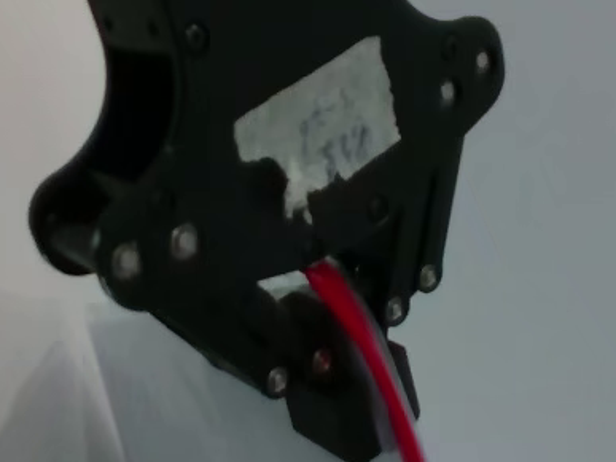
point (440, 352) distance from lens - 46.5 cm.
point (591, 451) distance from lens - 40.8 cm.
point (471, 394) distance from lens - 44.9 cm.
